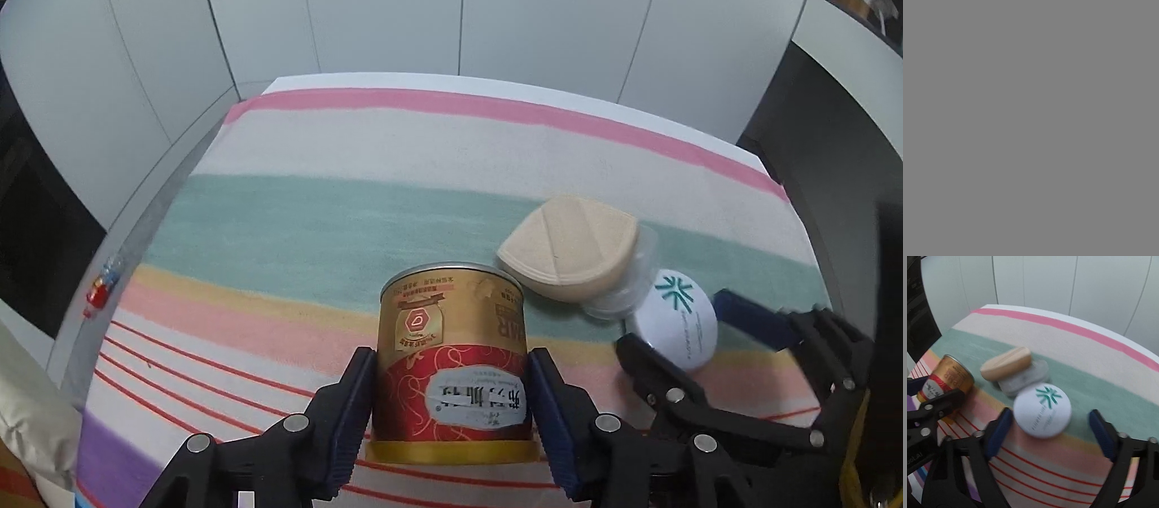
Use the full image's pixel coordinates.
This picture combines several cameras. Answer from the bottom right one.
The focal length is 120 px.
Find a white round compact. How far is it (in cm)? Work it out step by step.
Position in the image: (1042, 413)
Edge pixels: (1015, 421), (1069, 400)
Span in the image = sqrt((1069 - 1015)**2 + (421 - 400)**2) = 58 px
Physical span ~ 5.5 cm
Distance = focal length * physical span / span in the image = 120 * 5.5 / 58 = 11.4 cm
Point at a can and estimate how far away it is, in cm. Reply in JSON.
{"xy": [950, 380], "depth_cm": 8.8}
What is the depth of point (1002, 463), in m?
0.09
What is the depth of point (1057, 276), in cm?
65.1
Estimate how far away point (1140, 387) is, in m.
0.15
